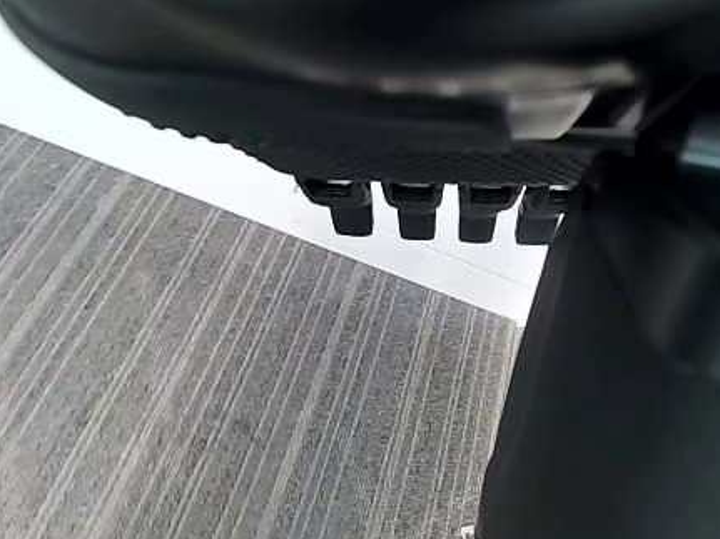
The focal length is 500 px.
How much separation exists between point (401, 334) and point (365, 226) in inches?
22.74

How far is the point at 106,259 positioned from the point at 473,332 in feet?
1.59

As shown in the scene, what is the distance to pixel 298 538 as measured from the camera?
0.56 meters

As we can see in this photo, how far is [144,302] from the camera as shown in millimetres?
650

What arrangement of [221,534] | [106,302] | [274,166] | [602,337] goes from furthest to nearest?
[106,302]
[221,534]
[274,166]
[602,337]

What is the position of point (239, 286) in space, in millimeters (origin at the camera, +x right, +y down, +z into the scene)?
(-155, 23, 684)

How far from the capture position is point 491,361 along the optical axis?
2.313ft

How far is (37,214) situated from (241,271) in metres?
0.24

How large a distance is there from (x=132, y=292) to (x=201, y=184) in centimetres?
16.5

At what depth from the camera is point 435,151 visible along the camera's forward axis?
68 mm

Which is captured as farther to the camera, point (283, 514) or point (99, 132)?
point (99, 132)

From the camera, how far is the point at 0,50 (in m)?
0.66

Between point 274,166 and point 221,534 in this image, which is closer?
point 274,166

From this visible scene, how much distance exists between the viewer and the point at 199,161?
0.68 metres

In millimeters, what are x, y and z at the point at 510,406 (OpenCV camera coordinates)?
(21, 19, 66)

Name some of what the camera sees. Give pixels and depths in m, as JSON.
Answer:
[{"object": "floor", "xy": [139, 366], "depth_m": 0.615}]

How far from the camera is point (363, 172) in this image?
0.268 ft

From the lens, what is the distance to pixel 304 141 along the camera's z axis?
7.2 cm
